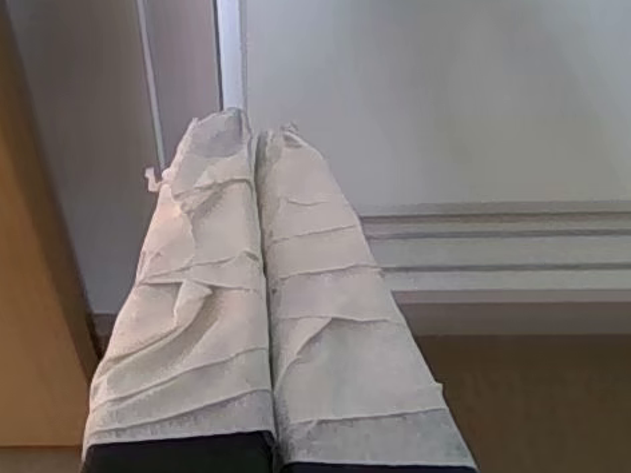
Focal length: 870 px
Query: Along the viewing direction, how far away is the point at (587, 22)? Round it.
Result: about 111cm
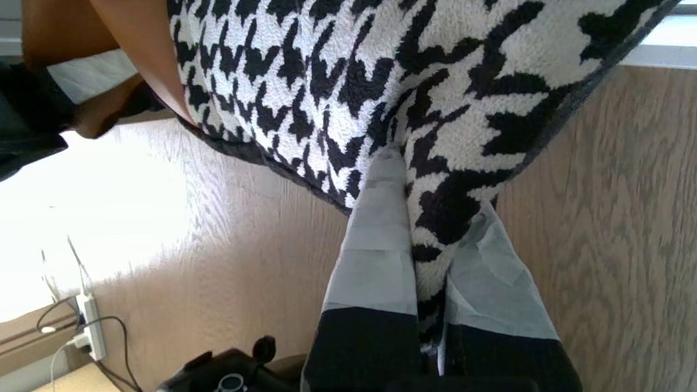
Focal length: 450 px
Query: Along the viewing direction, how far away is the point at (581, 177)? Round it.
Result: about 38cm
